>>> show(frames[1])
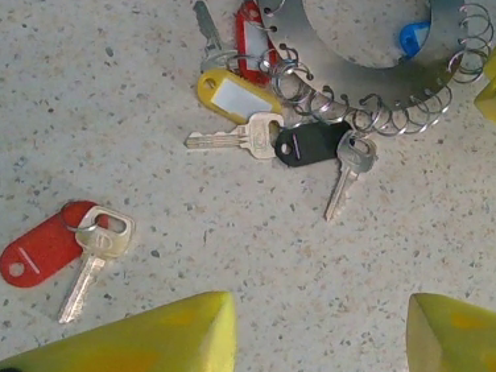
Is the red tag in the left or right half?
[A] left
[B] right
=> A
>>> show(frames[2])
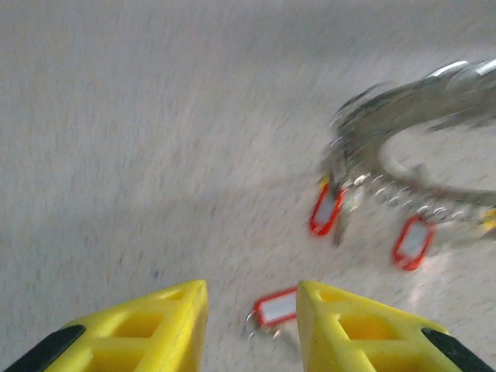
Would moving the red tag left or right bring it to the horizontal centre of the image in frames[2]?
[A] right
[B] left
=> B
